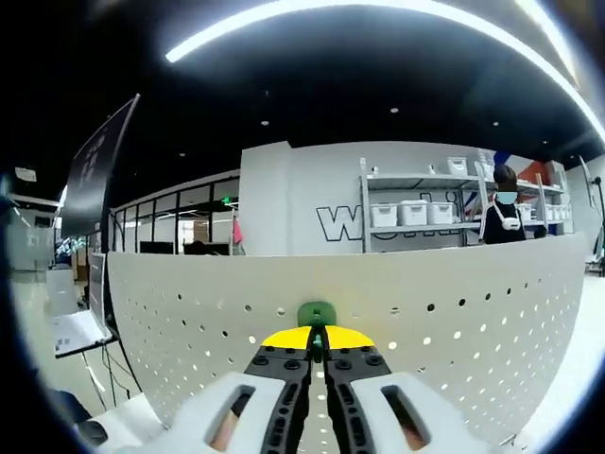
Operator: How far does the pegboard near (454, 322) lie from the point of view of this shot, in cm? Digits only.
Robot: 10.1
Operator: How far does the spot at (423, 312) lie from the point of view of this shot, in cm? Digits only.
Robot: 10.6
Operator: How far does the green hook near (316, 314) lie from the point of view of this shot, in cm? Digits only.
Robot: 11.5
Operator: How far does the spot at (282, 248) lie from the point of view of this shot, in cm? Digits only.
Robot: 252.9
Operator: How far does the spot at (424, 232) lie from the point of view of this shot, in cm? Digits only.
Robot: 234.6
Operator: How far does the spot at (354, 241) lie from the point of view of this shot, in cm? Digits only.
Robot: 256.8
